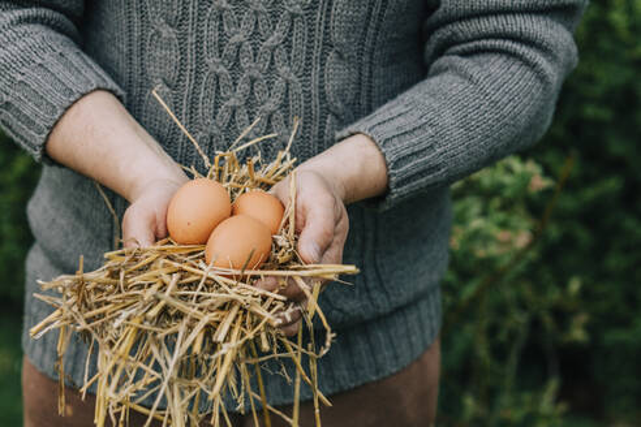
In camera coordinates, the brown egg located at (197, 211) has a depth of 0.73 m.
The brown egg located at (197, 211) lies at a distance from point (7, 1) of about 0.24 m.
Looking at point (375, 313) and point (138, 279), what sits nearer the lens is point (138, 279).
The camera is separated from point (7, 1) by 0.78 m.
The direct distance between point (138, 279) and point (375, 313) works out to 0.25 m.
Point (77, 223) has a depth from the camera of 0.85 m.
